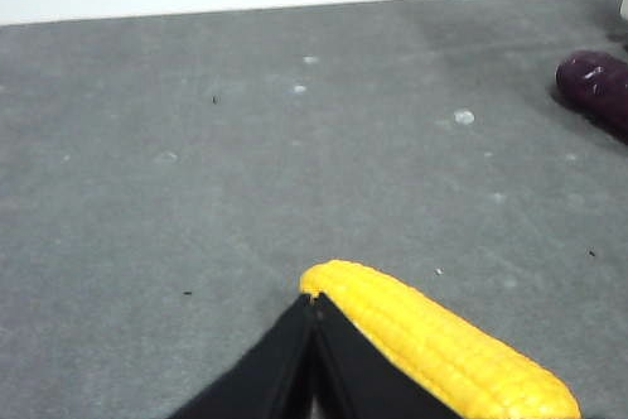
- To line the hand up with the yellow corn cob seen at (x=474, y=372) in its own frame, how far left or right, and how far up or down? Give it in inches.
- Right by 2.2 inches; down by 2.2 inches.
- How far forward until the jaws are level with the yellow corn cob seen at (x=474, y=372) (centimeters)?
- Roughly 6.0 centimeters.
